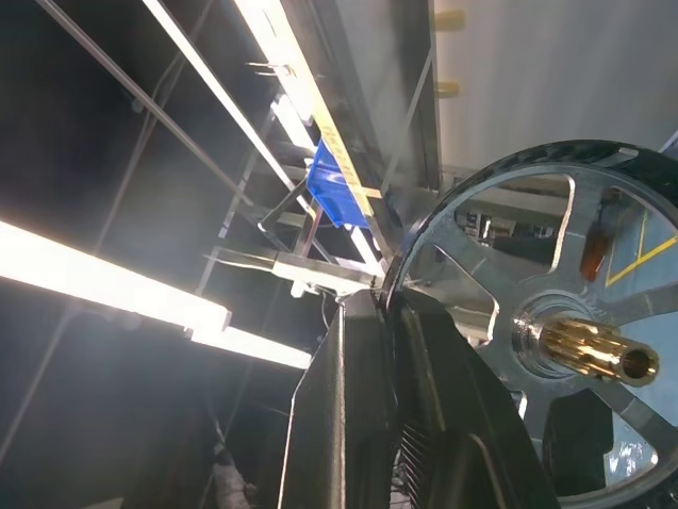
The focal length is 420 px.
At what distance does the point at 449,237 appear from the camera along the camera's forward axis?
95 mm

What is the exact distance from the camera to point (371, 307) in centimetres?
8.2

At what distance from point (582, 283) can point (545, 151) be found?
3.2cm

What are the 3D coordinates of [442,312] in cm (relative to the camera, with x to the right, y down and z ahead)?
(1.9, 1.1, 8.0)

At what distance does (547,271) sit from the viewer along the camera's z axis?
0.325 ft

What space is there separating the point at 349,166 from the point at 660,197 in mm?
669

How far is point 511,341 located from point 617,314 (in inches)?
1.09

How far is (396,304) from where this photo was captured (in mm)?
84

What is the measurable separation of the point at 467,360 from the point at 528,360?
0.118 feet

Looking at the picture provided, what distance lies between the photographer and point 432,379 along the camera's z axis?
6.6cm

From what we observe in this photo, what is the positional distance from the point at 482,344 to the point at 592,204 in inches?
1.72

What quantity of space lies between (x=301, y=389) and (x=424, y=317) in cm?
2.6

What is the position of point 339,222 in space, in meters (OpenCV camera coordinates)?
(0.000, -0.074, 0.959)

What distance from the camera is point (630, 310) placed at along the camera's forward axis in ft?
0.336

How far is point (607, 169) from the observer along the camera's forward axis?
10.1 centimetres

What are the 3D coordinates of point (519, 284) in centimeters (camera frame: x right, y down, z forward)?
(4.1, 0.7, 9.6)

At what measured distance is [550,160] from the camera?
0.099m

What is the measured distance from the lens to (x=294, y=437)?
6.3 centimetres
